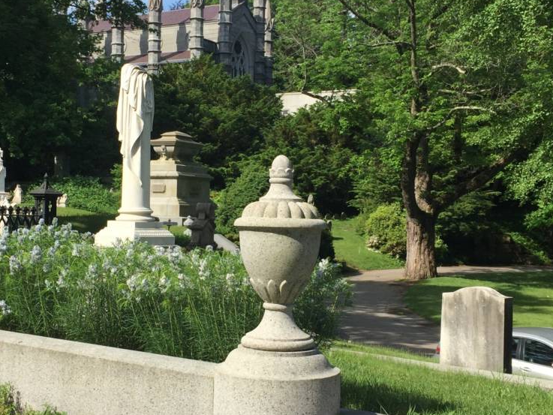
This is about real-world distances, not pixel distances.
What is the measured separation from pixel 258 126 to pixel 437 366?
4343 cm

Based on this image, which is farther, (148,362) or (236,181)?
(236,181)

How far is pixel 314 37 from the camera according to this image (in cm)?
2796

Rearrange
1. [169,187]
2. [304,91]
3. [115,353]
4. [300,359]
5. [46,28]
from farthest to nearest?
[304,91] > [169,187] > [46,28] > [115,353] > [300,359]

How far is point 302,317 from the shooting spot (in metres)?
6.59

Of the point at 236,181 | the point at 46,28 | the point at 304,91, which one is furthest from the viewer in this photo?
the point at 236,181

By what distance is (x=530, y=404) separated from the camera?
7.24 m

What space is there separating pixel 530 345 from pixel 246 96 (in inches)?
1756

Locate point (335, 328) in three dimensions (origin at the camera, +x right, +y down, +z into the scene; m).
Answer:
(0.47, 0.97, 6.86)

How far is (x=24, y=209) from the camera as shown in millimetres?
18425

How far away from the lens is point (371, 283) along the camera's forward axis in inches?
1041

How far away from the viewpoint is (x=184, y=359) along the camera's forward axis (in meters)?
5.48

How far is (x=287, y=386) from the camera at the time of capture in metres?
4.61

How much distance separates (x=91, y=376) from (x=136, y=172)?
751 cm

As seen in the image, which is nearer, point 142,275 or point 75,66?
point 142,275

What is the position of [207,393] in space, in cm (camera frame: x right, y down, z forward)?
(-41, 112, 507)

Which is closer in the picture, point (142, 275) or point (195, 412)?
point (195, 412)

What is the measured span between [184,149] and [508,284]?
35.7 ft

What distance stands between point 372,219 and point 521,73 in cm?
1577

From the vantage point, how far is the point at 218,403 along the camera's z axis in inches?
193

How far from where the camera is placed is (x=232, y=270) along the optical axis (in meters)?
6.64

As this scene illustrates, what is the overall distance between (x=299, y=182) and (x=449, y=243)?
10.3m

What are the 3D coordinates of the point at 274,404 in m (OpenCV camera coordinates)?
(-0.01, 1.08, 4.63)
